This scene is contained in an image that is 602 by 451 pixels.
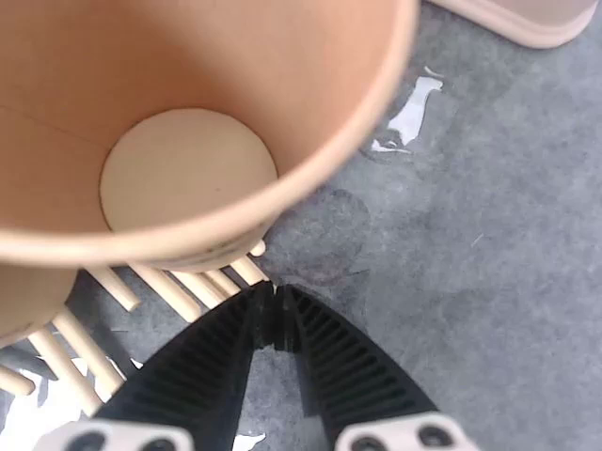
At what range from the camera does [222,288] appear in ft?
0.433

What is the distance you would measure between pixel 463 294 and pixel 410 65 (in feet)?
0.262

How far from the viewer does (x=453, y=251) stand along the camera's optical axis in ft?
0.460

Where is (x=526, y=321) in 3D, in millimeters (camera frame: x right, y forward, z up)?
(70, 138, -31)

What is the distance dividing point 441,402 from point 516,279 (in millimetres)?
47

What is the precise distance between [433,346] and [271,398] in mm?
54

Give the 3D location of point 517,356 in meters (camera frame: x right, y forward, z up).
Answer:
(0.066, 0.137, -0.042)

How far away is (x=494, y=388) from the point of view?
13.5 centimetres

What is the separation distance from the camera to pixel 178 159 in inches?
5.37

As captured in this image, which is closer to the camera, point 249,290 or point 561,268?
point 249,290

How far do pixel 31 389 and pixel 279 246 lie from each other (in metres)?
0.087

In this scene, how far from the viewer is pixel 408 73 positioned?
0.481 ft

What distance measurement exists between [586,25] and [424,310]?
0.383 ft

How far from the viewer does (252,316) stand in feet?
0.369

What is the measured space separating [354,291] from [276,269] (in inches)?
1.04

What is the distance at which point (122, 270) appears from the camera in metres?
0.138

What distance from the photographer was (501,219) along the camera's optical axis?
14.2 centimetres

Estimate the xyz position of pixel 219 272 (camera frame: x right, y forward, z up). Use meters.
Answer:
(-0.029, 0.133, -0.014)

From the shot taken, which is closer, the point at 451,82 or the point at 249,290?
the point at 249,290

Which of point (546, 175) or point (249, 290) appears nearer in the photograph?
point (249, 290)

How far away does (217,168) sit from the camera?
5.39 inches
